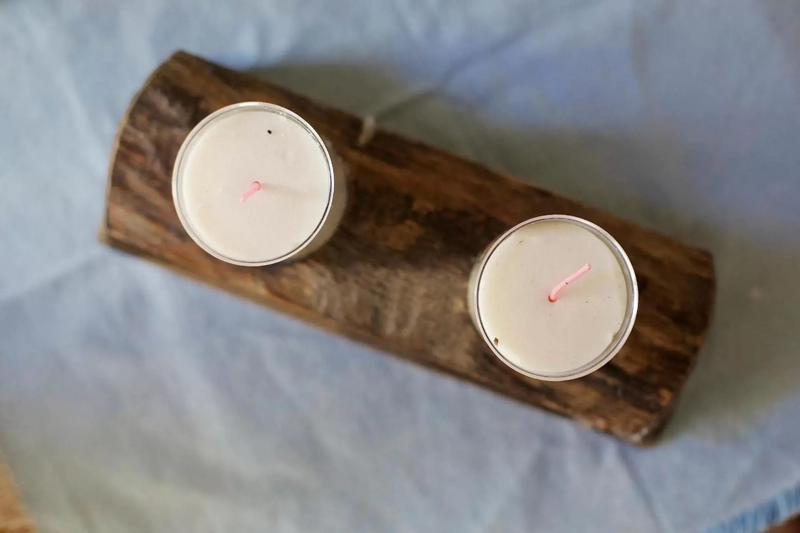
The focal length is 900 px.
Width of the glass rim of candle at x=617, y=335 please. Answer in a sentence. For the glass rim of candle at x=617, y=335, the width is 4.7 cm.
Width of the rustic wood plank at x=408, y=253 please. Answer in a sentence. For the rustic wood plank at x=408, y=253, the width is 6.3 cm.
Width of the candle in glass holder at x=257, y=185 please. Answer in a sentence. For the candle in glass holder at x=257, y=185, the width is 4.7 cm.
real length of the rustic wood plank at x=408, y=253? Answer in a sentence. The true length of the rustic wood plank at x=408, y=253, not its pixel size, is 18.6 cm.
